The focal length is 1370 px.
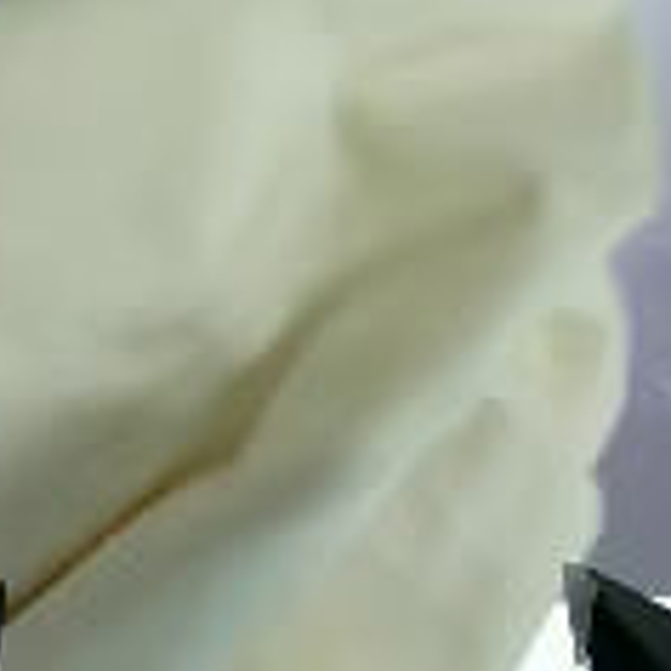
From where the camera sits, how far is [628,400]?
31.6 centimetres

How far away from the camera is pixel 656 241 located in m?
0.299

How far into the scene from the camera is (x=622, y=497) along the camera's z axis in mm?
329

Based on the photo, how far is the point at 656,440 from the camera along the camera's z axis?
32.4 centimetres

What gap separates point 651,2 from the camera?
0.274m

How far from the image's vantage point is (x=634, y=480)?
32.8 centimetres
